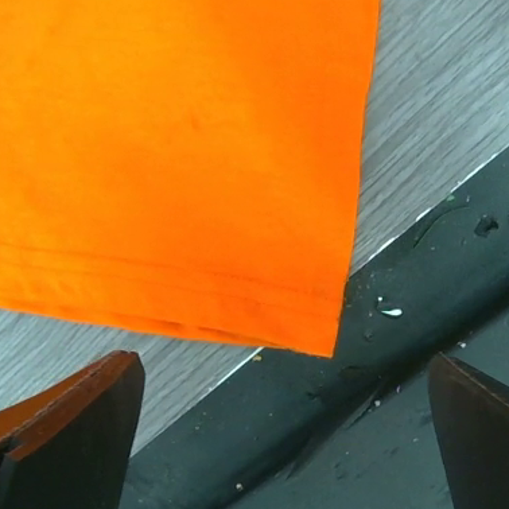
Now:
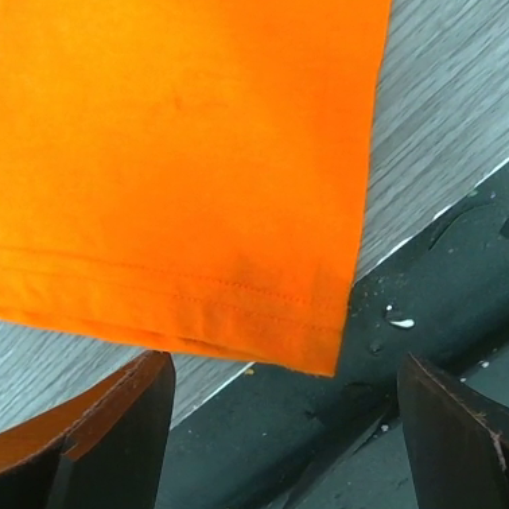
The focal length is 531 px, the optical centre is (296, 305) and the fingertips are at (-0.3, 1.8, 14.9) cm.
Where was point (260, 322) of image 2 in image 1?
[269, 312]
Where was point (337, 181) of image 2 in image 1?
[333, 188]
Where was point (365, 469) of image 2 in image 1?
[361, 440]
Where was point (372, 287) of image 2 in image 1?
[364, 281]
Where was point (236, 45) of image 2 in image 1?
[246, 73]
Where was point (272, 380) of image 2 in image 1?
[278, 365]
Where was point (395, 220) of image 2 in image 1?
[383, 222]
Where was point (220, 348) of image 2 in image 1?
[233, 335]
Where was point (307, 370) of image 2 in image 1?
[310, 353]
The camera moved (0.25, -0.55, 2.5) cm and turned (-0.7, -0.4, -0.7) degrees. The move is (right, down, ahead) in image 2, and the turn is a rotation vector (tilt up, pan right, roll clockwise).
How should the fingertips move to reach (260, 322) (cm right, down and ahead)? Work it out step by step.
In image 1: (269, 312)
Lens distortion: small
Corrected for the turn = (269, 312) rotated by (0.7, 0.4, 0.7) degrees = (273, 305)
Parallax in y = 305 - 322 = -17 px
Pixels from centre = 305 - 305 = 0 px
Depth = (focal length × move down - pixels from centre × move ahead) / parallax = (531 × (-0.55) - 0 × 2.5) / (-17) = (-292.05 - 0) / (-17) = -292.05 / (-17) = 17.2 cm
Right of the camera = (x - centre x) × depth / focal length = (260 - 296) × 17.2 / 531 = -1.2 cm
Down from the camera = (y - centre y) × depth / focal length = (322 - 305) × 17.2 / 531 = 0.6 cm
From the fingertips = (right, down, depth) - fingertips = (-1.2, 0.6, 17.2) - (-0.3, 1.8, 14.9) = (-0.9, -1.2, 2.3) cm
Between the fingers? no
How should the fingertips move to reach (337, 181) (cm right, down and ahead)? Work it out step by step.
In image 1: (333, 188)
Lens distortion: small
Corrected for the turn = (333, 188) rotated by (0.7, 0.4, 0.7) degrees = (338, 182)
Parallax in x = 338 - 337 = 1 px, too small to triangulate
Depth by eye ≈ 15.2 cm
Right of the camera = (x - centre x) × depth / focal length = (337 - 296) × 15.2 / 531 = 1.2 cm
Down from the camera = (y - centre y) × depth / focal length = (181 - 305) × 15.2 / 531 = -3.5 cm
From the fingertips = (right, down, depth) - fingertips = (1.2, -3.5, 15.2) - (-0.3, 1.8, 14.9) = (1.5, -5.3, 0.3) cm
Between the fingers? no
